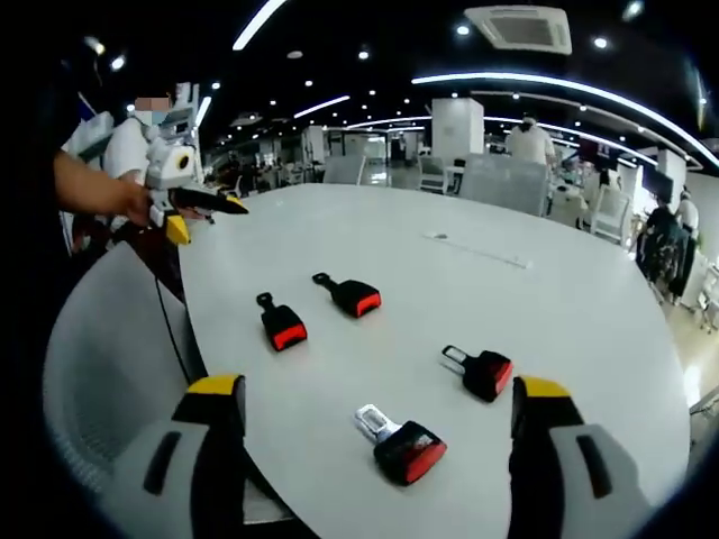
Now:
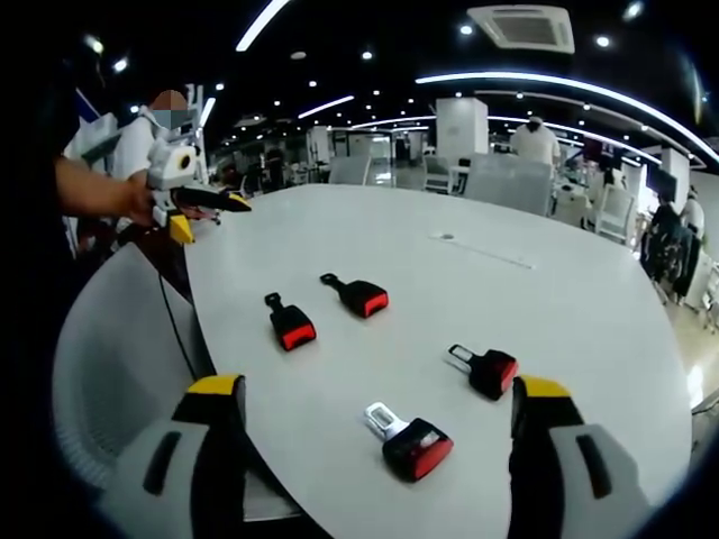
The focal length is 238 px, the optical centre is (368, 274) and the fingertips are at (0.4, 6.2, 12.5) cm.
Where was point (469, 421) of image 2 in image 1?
[462, 424]
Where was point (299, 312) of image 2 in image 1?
[290, 312]
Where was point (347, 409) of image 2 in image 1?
[340, 411]
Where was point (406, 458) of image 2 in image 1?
[398, 461]
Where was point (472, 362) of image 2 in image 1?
[466, 363]
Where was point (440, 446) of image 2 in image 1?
[433, 449]
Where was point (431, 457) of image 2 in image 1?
[424, 460]
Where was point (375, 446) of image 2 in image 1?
[367, 449]
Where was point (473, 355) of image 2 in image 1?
[467, 356]
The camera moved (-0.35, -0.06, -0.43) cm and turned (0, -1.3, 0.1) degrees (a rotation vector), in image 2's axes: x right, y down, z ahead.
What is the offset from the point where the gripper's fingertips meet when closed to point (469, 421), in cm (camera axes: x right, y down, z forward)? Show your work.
In image 1: (462, 424)
Lens distortion: too large to triangulate
Estimated depth ≈ 19.1 cm
Right of the camera ≈ 10.2 cm
Down from the camera ≈ 14.9 cm
From the fingertips = (right, down, depth) - fingertips = (10.2, 14.9, 19.1) - (0.4, 6.2, 12.5) = (9.8, 8.7, 6.6) cm
Between the fingers? no
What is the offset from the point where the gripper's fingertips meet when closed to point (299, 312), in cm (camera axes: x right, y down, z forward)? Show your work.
In image 1: (290, 312)
Lens distortion: small
Corrected for the turn = (290, 312) rotated by (0, 1.3, -0.1) degrees = (296, 312)
Disparity in x = 296 - 299 = -3 px, too small to triangulate
Estimated depth ≈ 32.5 cm
Right of the camera ≈ -9.8 cm
Down from the camera ≈ 5.4 cm
From the fingertips = (right, down, depth) - fingertips = (-9.8, 5.4, 32.5) - (0.4, 6.2, 12.5) = (-10.2, -0.8, 20.0) cm
Between the fingers? no
